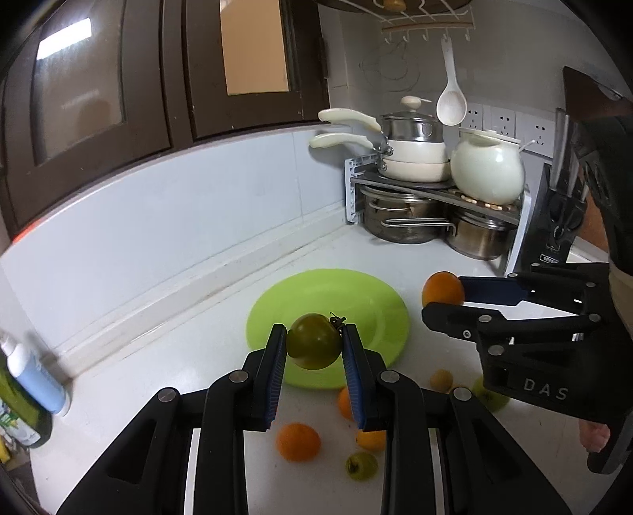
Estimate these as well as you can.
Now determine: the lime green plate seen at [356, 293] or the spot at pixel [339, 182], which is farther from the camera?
the spot at pixel [339, 182]
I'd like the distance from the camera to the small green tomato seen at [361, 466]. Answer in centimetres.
15.2 centimetres
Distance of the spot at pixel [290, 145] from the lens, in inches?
16.8 inches
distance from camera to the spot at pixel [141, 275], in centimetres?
31.9 centimetres
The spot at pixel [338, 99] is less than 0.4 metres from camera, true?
no
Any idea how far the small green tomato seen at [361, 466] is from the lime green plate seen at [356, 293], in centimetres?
25.4 centimetres
